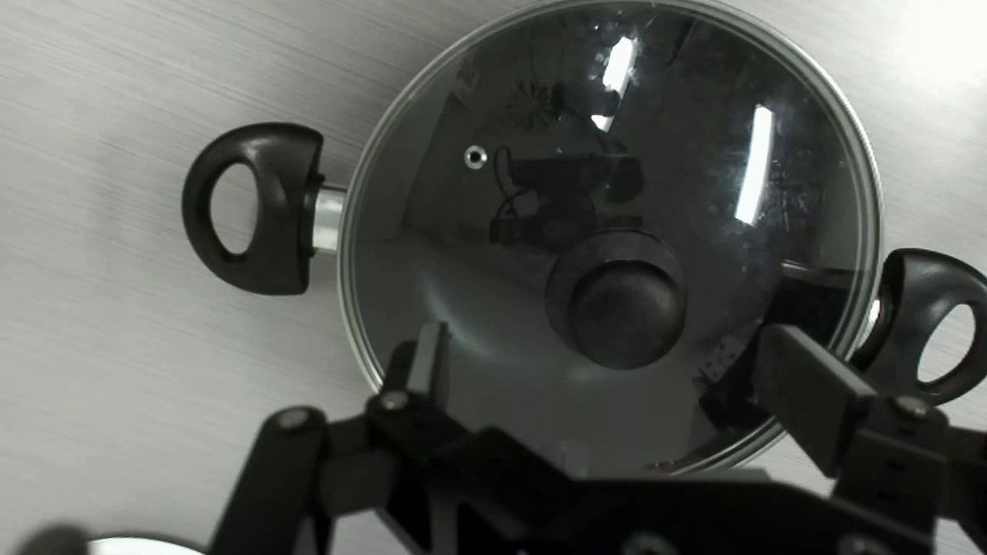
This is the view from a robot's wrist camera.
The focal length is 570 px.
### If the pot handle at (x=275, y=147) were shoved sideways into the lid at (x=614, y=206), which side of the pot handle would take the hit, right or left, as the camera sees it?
Right

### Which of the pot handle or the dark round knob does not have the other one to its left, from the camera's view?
The pot handle

